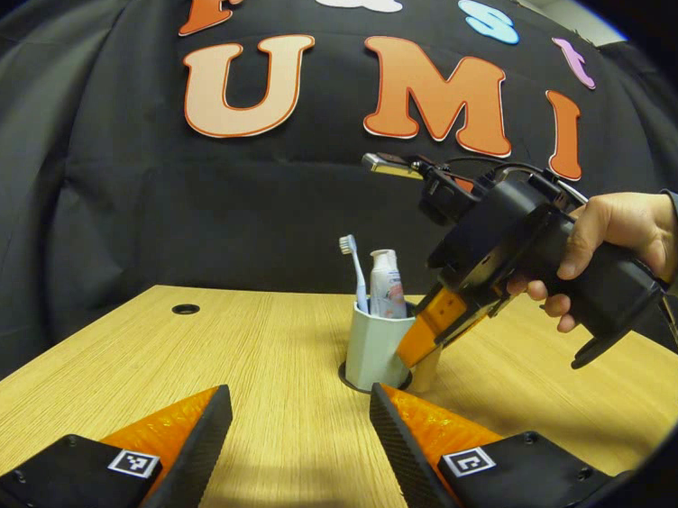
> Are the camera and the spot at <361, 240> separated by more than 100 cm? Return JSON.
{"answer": false}
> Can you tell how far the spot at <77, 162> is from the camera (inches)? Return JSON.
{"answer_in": 17}
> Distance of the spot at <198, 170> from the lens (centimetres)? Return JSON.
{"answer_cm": 57}
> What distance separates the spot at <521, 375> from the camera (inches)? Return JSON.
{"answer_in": 13}
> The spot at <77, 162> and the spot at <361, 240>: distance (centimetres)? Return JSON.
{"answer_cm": 71}
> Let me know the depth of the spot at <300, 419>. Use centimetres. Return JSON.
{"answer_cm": 24}
